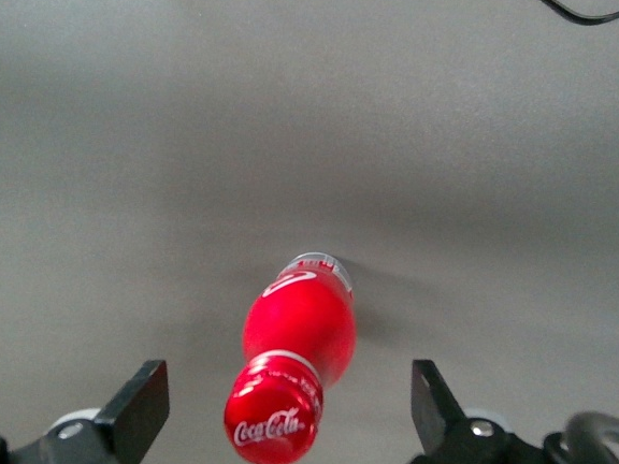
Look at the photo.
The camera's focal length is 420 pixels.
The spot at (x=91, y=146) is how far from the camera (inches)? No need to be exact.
Approx. 12 inches
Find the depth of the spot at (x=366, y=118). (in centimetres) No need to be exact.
Approx. 29 centimetres
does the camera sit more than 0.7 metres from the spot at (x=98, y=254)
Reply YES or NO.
NO
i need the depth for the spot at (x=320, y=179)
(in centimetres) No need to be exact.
Approx. 29 centimetres
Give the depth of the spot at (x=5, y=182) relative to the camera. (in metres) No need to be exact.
Approx. 0.31 metres
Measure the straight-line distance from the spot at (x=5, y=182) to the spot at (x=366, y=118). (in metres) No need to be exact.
Approx. 0.27 metres
